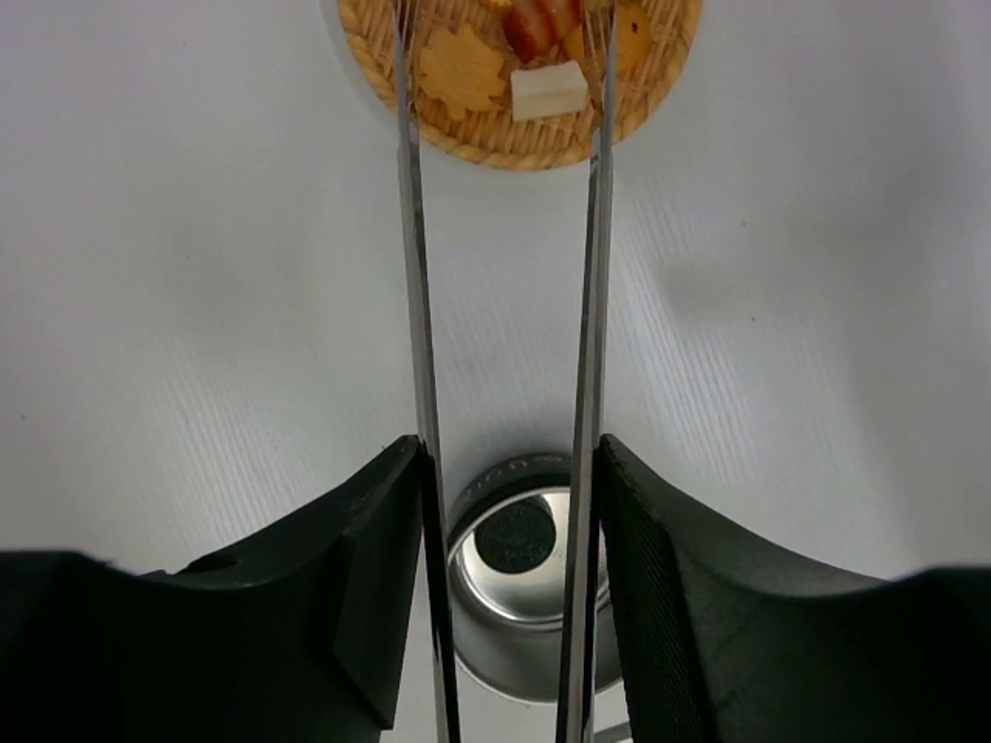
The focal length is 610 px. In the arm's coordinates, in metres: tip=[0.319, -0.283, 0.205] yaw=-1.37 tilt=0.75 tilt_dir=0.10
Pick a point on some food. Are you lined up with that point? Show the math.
Food: pixel (459, 68)
Spot straight below the gripper: (481, 365)
Error right in the picture ≈ -0.010 m
Error up in the picture ≈ 0.148 m
Picture right, in the arm's axes = (cos(yaw), sin(yaw)) = (cos(-1.37), sin(-1.37)) = (0.199, -0.980)
Picture up, in the arm's axes = (-sin(yaw), cos(yaw)) = (0.980, 0.199)
Move = error right × picture right + error up × picture up = -0.010 × (0.199, -0.980) + 0.148 × (0.980, 0.199) = (0.143, 0.039) m
Target = tip + move = (0.319, -0.283) + (0.143, 0.039) = (0.462, -0.244) m
Length of the move = √(0.143² + 0.039²) = 0.148 m
Lined up (within 0.02 m)? 0.148 ≥ 0.02, so no
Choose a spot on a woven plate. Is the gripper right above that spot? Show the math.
Woven plate: pixel (486, 138)
Spot straight below the gripper: (481, 365)
Error right in the picture ≈ 0.004 m
Error up in the picture ≈ 0.118 m
Picture right, in the arm's axes = (cos(yaw), sin(yaw)) = (cos(-1.37), sin(-1.37)) = (0.199, -0.980)
Picture up, in the arm's axes = (-sin(yaw), cos(yaw)) = (0.980, 0.199)
Move = error right × picture right + error up × picture up = 0.004 × (0.199, -0.980) + 0.118 × (0.980, 0.199) = (0.116, 0.020) m
Target = tip + move = (0.319, -0.283) + (0.116, 0.020) = (0.435, -0.263) m
Length of the move = √(0.116² + 0.020²) = 0.118 m
Lined up (within 0.02 m)? 0.118 ≥ 0.02, so no
